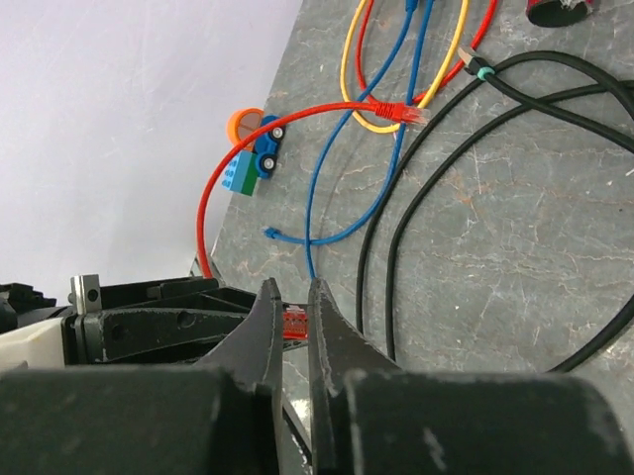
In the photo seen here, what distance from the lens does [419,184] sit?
15.79 inches

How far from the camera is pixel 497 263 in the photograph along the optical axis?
0.320 m

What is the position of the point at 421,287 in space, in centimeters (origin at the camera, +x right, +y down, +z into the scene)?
(9.0, 4.3, 37.4)

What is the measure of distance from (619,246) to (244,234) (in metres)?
0.533

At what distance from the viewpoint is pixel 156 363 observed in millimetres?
204

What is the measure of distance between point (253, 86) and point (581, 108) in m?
0.600

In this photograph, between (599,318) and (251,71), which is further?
(251,71)

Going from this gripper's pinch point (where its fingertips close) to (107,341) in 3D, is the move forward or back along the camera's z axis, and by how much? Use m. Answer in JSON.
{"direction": "forward", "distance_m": 0.038}

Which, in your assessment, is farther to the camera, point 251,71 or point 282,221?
point 251,71

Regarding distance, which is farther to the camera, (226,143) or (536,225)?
(226,143)

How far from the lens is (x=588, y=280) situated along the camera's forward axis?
26.8 centimetres

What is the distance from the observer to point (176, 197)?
2.618 ft

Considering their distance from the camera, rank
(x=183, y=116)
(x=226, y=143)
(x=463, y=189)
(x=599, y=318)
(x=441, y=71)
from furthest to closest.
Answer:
1. (x=226, y=143)
2. (x=183, y=116)
3. (x=441, y=71)
4. (x=463, y=189)
5. (x=599, y=318)

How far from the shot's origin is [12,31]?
592 mm

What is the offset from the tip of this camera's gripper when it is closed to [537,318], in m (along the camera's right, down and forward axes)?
(0.153, 0.036, 0.139)

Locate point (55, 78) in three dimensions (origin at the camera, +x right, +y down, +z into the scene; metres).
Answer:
(-0.400, -0.244, 0.638)

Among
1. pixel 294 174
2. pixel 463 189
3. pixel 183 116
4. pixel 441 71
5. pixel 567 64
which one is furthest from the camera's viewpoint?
pixel 183 116

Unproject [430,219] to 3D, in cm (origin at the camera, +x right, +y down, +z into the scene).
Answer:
(10.0, -1.6, 38.2)

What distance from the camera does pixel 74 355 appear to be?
0.193 m

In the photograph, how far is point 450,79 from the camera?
0.394m

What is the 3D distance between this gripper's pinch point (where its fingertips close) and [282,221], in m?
0.456

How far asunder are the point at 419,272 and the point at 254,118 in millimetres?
371

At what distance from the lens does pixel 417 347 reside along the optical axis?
36.5 cm

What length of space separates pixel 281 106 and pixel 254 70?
0.465ft

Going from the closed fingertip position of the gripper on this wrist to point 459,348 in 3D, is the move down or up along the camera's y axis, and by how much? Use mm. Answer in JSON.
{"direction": "down", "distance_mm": 68}

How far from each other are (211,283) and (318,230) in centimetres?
26.3

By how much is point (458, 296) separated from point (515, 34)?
0.215 meters
